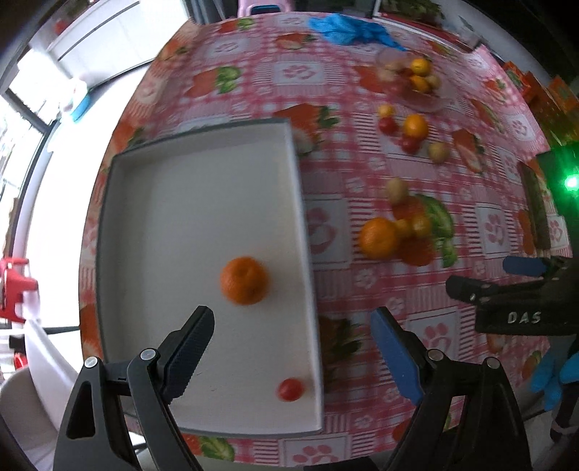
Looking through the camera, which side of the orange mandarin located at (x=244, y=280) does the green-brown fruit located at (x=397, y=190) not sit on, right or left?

left

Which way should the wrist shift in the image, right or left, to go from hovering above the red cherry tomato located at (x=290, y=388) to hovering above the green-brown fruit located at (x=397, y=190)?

right

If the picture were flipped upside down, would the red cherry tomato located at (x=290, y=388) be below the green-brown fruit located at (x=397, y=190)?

no

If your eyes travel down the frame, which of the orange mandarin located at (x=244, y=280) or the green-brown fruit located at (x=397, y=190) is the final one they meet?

the orange mandarin

